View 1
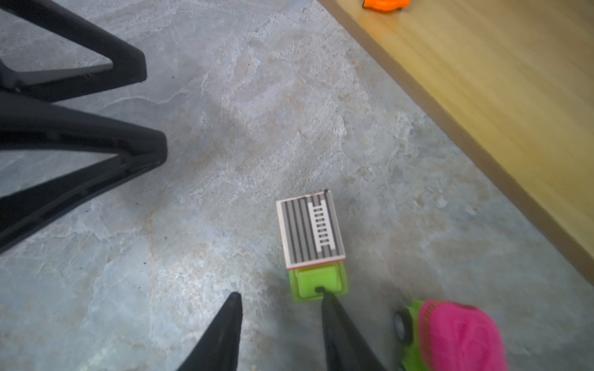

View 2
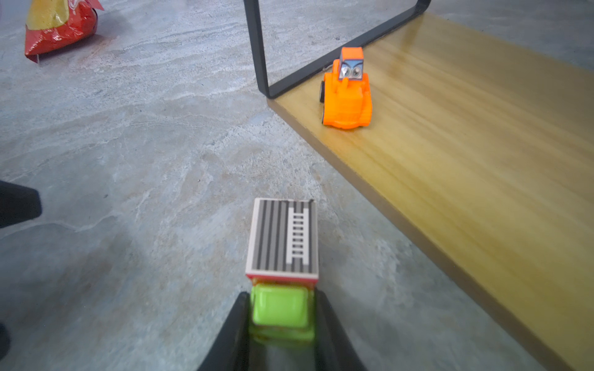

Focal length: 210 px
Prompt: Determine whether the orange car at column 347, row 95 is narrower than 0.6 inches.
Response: no

